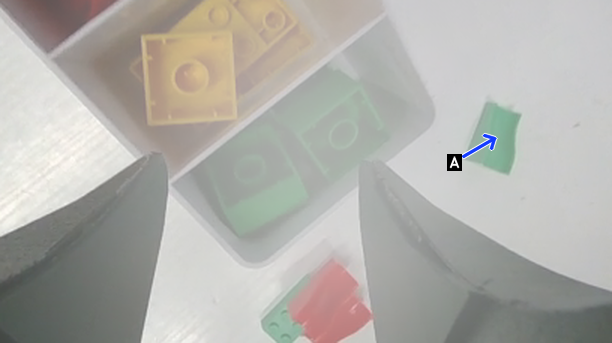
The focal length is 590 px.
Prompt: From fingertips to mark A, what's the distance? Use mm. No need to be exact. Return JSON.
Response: {"estimate_mm": 175}

